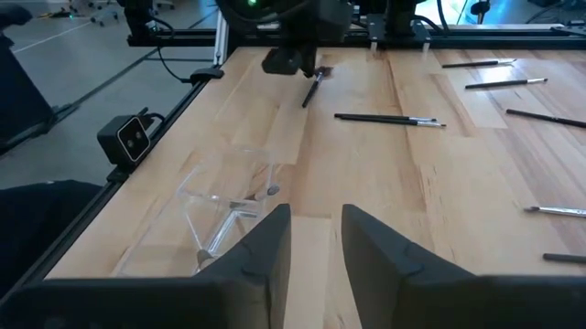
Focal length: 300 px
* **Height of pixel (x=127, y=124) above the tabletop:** 5 centimetres.
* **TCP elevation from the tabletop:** 14 centimetres.
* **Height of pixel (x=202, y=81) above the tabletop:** 0 centimetres.
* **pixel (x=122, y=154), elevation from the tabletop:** 3 centimetres.
